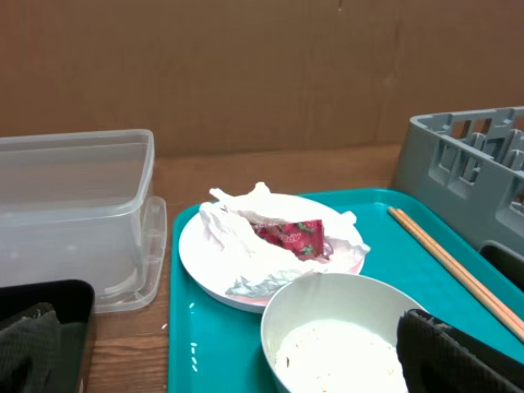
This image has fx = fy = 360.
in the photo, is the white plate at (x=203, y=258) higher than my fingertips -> Yes.
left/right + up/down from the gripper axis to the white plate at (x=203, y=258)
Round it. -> Shift 3 centimeters left and 14 centimeters down.
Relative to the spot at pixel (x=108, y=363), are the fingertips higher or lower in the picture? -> The fingertips are higher in the picture.
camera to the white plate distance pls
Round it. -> Around 35 centimeters.
